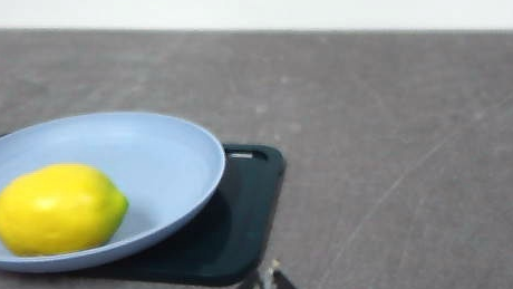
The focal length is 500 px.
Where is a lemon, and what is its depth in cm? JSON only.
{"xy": [59, 209], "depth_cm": 28.3}
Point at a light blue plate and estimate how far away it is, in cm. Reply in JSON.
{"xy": [163, 160], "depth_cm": 40.5}
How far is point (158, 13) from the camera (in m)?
0.75
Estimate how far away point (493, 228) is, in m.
0.34
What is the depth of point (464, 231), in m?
0.34
